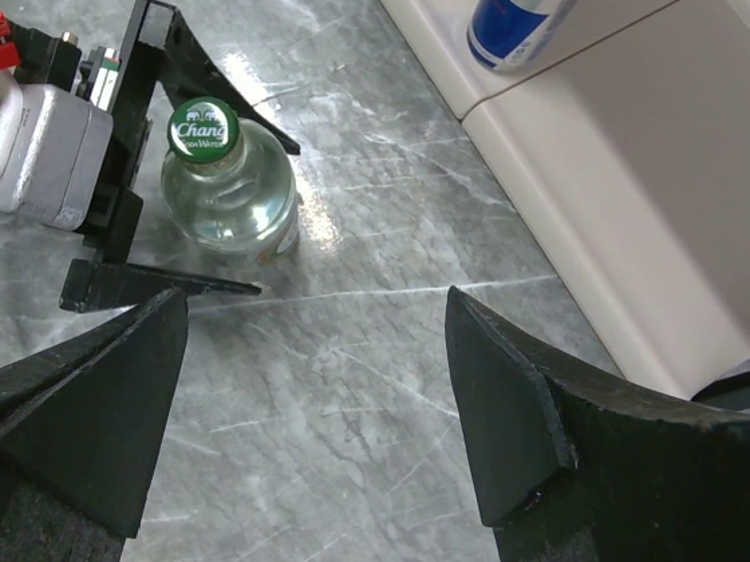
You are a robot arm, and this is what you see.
Operator: Someone mistakenly called the smaller of these two the bigger one. Which did they call bigger, the bottle seen at [228, 174] or the green cap seen at [204, 126]?
A: the green cap
B: the bottle
Robot: A: the green cap
Operator: To slide the green cap seen at [204, 126] to the nearest side edge of the photo, which way should it move, right or left?
A: left
B: right
Robot: A: left
